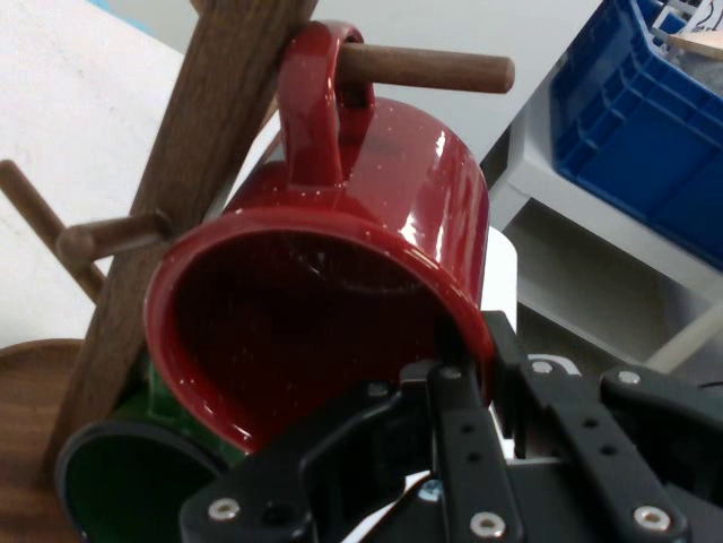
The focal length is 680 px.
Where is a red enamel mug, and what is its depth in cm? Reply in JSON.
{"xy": [314, 289], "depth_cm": 24.3}
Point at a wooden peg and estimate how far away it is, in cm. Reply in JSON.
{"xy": [84, 243], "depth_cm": 16.0}
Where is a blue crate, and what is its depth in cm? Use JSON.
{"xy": [636, 127], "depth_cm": 104.6}
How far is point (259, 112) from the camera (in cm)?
18.2
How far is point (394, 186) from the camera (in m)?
0.168
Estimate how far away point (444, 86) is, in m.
0.169
